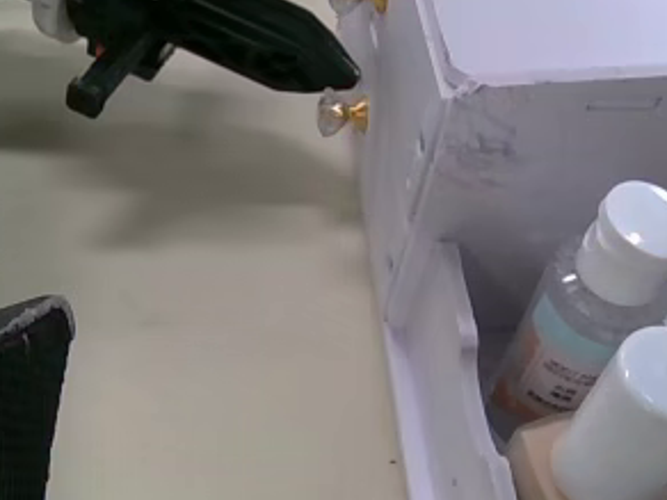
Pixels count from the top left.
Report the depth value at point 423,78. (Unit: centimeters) about 24.2cm
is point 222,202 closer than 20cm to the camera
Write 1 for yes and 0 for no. 0
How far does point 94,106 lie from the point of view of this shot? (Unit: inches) about 12.0in
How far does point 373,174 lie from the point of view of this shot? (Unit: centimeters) about 31.7cm
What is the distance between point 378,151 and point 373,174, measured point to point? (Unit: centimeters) about 1.2cm
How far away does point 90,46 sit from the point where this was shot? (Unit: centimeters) about 32.0cm
